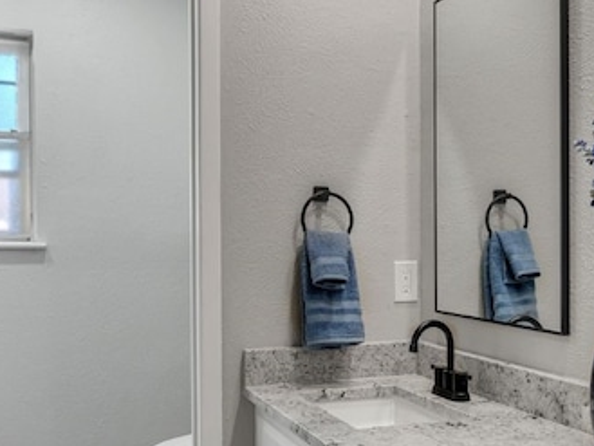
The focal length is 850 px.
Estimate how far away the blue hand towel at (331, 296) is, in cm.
256.2
